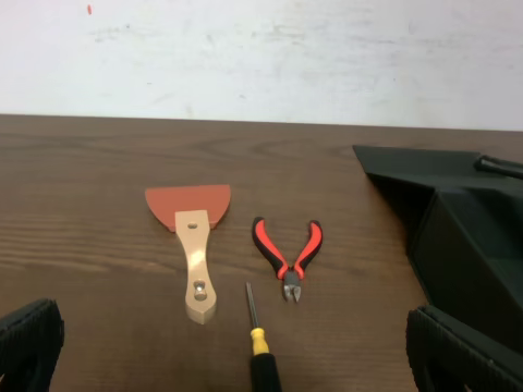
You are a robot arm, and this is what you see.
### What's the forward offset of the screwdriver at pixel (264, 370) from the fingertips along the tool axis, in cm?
9.2 cm

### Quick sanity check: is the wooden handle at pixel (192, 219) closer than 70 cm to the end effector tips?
yes

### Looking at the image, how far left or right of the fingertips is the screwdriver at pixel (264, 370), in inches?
right by 0.8 in

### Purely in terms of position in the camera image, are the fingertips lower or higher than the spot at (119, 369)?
higher

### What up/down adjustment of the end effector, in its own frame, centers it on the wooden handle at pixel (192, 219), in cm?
down by 11.0 cm

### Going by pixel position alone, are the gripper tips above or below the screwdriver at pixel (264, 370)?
above

